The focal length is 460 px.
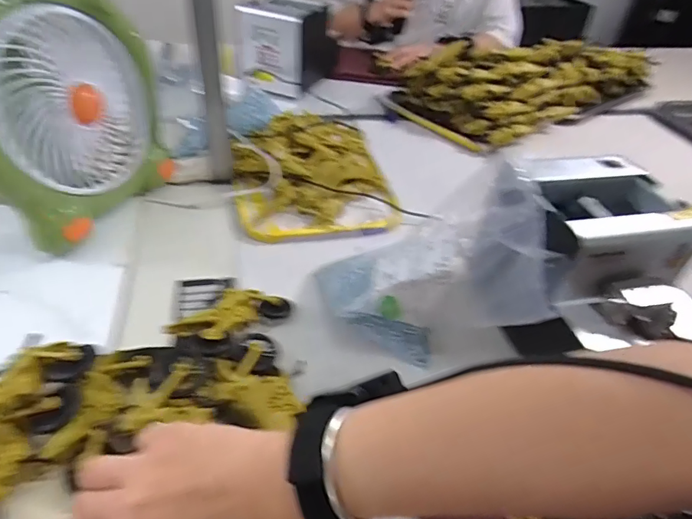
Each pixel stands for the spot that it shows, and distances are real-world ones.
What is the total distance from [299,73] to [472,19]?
0.485 metres

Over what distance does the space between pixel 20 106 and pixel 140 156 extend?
5.77 inches

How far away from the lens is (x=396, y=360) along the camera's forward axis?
1.395 ft

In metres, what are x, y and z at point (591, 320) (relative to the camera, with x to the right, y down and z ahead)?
(0.195, 0.049, 0.374)

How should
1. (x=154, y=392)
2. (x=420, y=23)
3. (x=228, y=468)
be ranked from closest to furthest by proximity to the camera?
(x=228, y=468)
(x=154, y=392)
(x=420, y=23)

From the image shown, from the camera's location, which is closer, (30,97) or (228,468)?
(228,468)

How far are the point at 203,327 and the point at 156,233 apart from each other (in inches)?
7.24

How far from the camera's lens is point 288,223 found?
0.552m

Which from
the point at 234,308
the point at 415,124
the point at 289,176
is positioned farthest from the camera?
the point at 415,124

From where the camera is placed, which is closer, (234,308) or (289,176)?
(234,308)

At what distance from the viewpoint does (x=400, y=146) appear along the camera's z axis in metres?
0.807

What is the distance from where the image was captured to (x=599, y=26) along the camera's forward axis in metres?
2.216

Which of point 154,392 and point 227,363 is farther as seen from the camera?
point 227,363

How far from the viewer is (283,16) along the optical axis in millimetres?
754

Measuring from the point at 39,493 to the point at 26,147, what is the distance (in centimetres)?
31.0

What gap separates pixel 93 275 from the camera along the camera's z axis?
47.1 centimetres

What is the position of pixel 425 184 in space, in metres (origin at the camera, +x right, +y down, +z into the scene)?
(0.138, -0.131, 0.808)

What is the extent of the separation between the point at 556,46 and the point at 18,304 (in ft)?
3.371

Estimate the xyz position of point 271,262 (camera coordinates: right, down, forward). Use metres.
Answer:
(-0.083, 0.004, 0.509)

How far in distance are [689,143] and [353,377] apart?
0.827 meters

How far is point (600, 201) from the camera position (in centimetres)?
40.4

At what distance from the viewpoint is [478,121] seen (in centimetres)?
73.6

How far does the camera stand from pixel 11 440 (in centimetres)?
31.7
